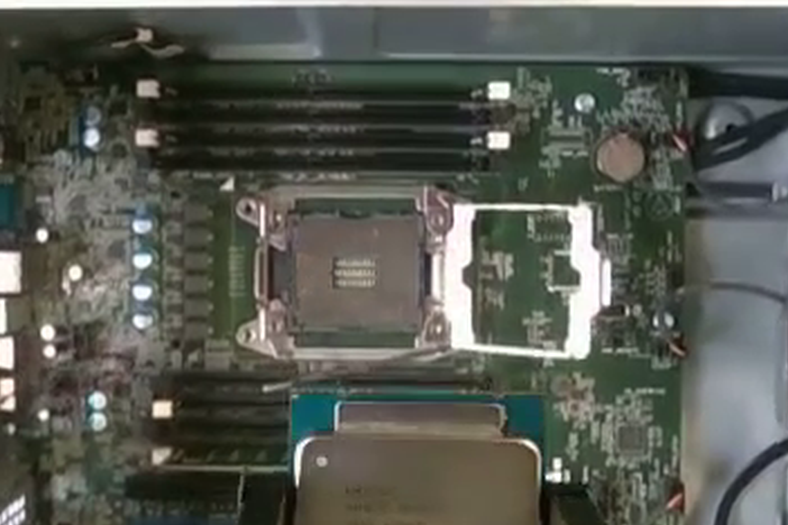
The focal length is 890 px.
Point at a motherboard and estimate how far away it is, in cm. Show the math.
Location: (248, 234)
Opposite edges: (30, 316), (679, 316)
Size in pixels = 679 - 30 = 649 px
Real size ~ 28.5 cm
Distance from the camera = focal length * real size / size in pixels = 890 * 28.5 / 649 = 39.1 cm
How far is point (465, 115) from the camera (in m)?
0.382
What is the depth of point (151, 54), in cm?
36.8
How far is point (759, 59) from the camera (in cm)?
38.1
